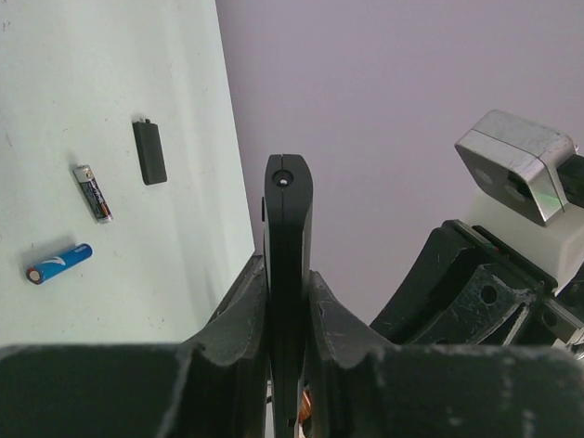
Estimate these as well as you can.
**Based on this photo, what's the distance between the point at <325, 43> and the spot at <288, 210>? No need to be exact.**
about 26 inches

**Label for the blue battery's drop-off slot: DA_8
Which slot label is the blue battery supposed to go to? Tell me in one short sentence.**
The blue battery should go to slot DA_8.

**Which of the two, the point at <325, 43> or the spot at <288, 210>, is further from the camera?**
the point at <325, 43>

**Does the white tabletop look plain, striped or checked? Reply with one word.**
Plain

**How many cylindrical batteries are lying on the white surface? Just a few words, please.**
Two batteries

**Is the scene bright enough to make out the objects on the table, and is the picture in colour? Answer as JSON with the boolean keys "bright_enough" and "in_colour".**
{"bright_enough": true, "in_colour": true}

